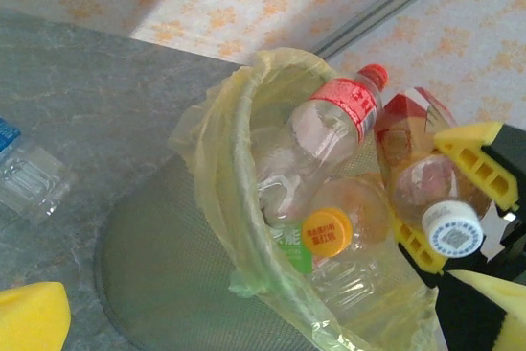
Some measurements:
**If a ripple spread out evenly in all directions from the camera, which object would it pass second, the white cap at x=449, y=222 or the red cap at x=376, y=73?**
The red cap

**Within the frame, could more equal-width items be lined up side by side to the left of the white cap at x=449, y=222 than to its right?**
Yes

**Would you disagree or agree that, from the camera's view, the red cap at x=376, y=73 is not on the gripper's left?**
Agree

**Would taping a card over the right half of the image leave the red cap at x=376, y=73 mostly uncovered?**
No

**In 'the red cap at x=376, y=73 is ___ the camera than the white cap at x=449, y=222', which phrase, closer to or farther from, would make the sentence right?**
Farther from

